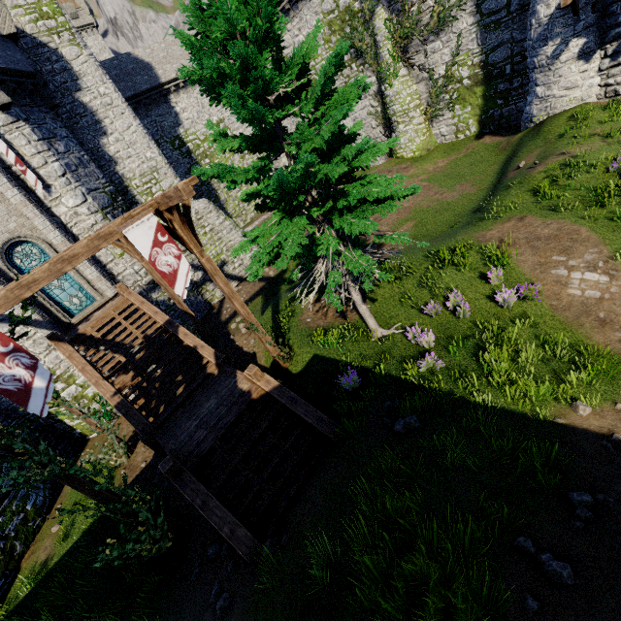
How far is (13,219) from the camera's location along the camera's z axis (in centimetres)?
1294

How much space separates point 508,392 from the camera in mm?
6762

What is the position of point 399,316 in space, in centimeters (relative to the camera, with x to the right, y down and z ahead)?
(321, 23, 1123)

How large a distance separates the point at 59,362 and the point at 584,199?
74.4 ft

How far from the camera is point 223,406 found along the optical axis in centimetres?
909

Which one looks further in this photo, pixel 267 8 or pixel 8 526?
pixel 8 526

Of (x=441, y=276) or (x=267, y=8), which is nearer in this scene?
(x=267, y=8)

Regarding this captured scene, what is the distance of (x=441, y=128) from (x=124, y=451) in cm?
2827

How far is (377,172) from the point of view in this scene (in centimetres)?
2517

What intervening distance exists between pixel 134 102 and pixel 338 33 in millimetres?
16771

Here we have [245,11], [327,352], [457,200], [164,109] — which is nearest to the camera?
[245,11]

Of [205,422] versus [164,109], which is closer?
[205,422]

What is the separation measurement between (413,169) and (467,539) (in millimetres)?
23543

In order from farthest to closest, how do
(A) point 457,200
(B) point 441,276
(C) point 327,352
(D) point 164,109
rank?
(D) point 164,109
(A) point 457,200
(B) point 441,276
(C) point 327,352

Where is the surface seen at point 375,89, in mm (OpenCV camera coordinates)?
(5033, -17218, 24219)

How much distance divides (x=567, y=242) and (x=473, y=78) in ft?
54.5

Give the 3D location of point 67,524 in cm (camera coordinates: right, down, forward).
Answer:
(-941, 828, 1202)

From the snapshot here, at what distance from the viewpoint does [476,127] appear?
21.9 meters

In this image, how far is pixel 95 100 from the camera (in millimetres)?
17078

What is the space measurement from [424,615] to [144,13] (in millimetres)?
105547

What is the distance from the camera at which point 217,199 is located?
99.1 feet

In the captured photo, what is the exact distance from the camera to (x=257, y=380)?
8.67m

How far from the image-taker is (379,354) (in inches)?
390
